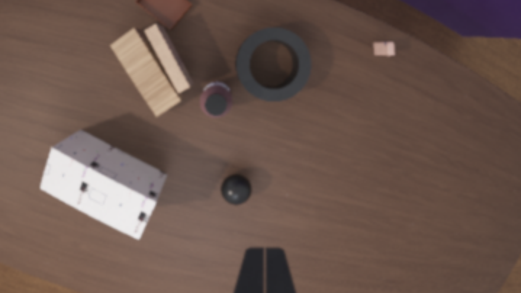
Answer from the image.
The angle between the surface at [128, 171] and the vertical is 0 degrees.
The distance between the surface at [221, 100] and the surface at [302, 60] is 145 millimeters.
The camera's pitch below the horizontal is 73 degrees.
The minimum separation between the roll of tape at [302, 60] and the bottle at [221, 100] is 22 millimeters.
